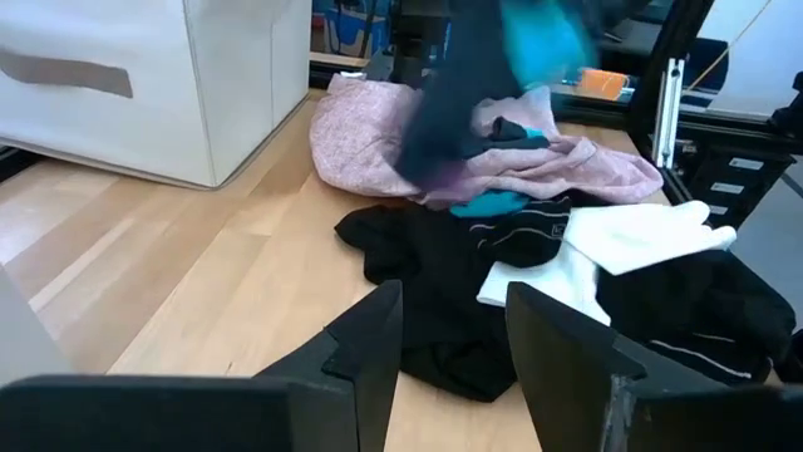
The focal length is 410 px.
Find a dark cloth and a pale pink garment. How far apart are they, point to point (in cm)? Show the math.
Dark cloth: at (698, 295), depth ≈ 27.0 cm
Pale pink garment: at (364, 112), depth ≈ 50.9 cm
Gap across the image ≈ 31.4 cm
Depth gap = 50.9 - 27.0 = 23.9 cm
Total distance = √(gap across the image² + depth gap²) = √(31.4² + 23.9²) = 39.5 cm
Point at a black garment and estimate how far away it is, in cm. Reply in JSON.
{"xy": [417, 244], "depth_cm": 34.1}
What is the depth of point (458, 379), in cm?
26.9
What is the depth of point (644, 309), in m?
0.273
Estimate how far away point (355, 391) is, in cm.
6.0
